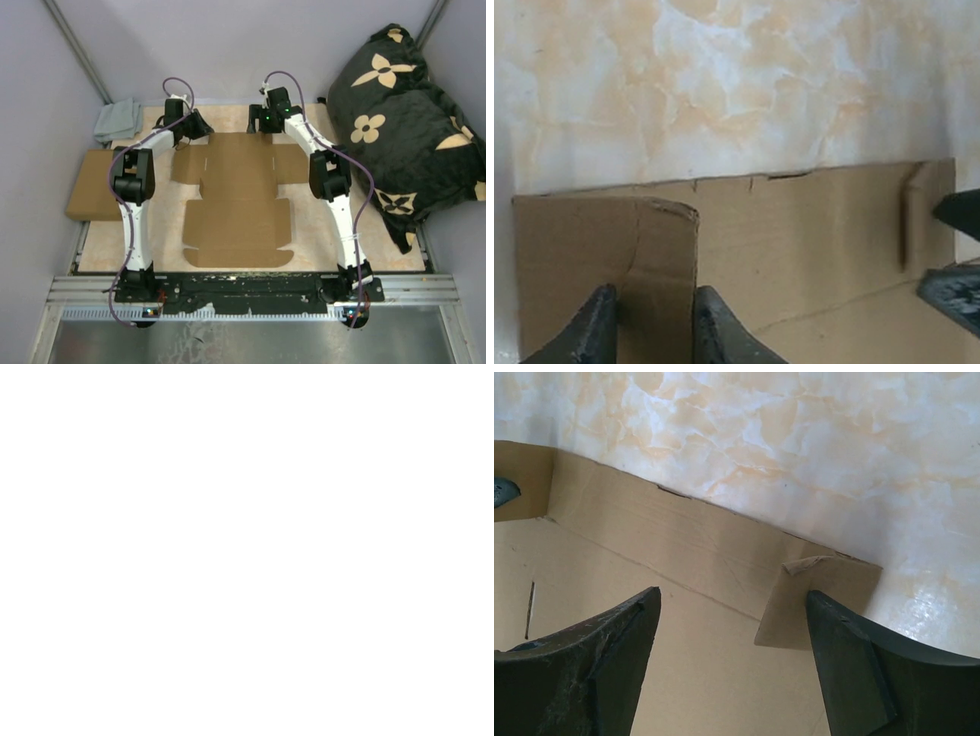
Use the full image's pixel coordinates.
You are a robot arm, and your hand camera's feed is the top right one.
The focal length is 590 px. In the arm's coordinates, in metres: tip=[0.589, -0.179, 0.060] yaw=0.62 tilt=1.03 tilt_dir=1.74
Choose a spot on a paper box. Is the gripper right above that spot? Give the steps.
Paper box: at (800, 255)
Where the gripper would land: (588, 290)
Gap right in the picture ≈ 0.100 m
Gap up in the picture ≈ 0.009 m
Picture right, in the arm's axes = (cos(yaw), sin(yaw)) = (cos(0.62), sin(0.62)) = (0.814, 0.581)
Picture up, in the arm's axes = (-sin(yaw), cos(yaw)) = (-0.581, 0.814)
Move = gap right · picture right + gap up · picture up = 0.100 · (0.814, 0.581) + 0.009 · (-0.581, 0.814) = (0.076, 0.065) m
New position = tip + move = (0.589, -0.179) + (0.076, 0.065) = (0.665, -0.114) m
Distance to move = √(0.076² + 0.065²) = 0.100 m
Lined up (within 0.02 m)? 0.100 ≥ 0.02, so no
